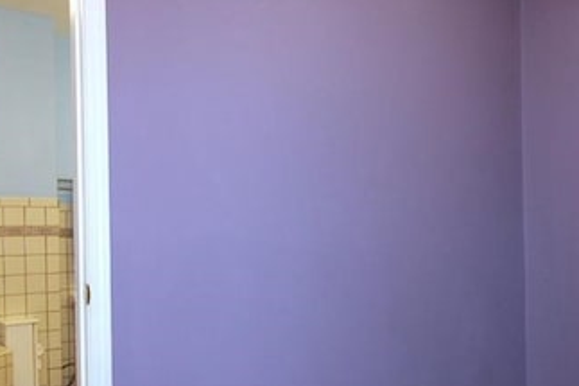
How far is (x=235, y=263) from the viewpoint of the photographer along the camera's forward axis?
196 cm

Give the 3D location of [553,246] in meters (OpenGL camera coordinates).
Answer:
(1.14, -0.23, -2.62)

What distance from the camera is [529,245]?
8.91 feet

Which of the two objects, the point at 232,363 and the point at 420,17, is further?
the point at 420,17

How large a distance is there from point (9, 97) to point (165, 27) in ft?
7.81

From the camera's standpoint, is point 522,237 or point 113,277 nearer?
point 113,277

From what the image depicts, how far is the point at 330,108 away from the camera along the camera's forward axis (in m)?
2.21

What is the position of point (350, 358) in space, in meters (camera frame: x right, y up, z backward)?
(0.22, -0.59, -2.17)

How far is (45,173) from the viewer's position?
395 centimetres

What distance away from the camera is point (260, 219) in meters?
2.02

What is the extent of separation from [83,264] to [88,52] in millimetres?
575

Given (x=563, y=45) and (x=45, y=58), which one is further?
(x=45, y=58)

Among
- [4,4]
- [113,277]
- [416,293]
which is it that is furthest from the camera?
[4,4]

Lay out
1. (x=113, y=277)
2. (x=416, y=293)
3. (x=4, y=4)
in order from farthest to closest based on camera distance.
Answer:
(x=4, y=4)
(x=416, y=293)
(x=113, y=277)

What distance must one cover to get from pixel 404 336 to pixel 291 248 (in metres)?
0.61

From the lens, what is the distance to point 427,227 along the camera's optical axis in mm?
2422

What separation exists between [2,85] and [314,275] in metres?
2.68

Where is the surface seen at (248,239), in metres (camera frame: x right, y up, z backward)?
(-0.13, -0.15, -1.99)

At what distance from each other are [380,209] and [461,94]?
2.20ft

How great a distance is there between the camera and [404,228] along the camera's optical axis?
235 cm

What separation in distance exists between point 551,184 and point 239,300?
1512mm

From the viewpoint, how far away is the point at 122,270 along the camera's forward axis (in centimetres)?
176

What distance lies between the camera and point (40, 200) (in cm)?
390
